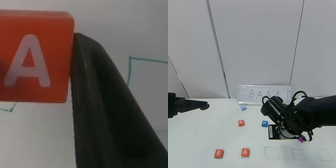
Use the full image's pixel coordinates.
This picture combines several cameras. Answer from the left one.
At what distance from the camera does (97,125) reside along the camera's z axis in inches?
3.58

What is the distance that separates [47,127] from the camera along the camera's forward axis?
221 millimetres

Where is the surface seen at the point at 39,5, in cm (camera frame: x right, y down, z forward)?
(-2.5, -4.3, 19.3)

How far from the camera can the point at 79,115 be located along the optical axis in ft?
0.35

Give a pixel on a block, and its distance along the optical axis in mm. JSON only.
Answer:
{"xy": [29, 57], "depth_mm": 117}

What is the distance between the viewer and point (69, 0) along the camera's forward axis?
0.20 m

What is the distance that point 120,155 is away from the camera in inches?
3.66

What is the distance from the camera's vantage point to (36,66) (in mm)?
119

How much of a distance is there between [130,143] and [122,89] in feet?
0.06

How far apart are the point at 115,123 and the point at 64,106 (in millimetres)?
122

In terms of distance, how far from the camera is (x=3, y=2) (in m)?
0.19

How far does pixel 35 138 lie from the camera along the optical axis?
0.729ft

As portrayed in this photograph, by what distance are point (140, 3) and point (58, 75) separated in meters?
0.10

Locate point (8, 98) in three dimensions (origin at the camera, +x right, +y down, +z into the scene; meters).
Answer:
(-0.026, 0.005, 0.121)

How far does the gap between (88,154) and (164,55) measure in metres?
0.13
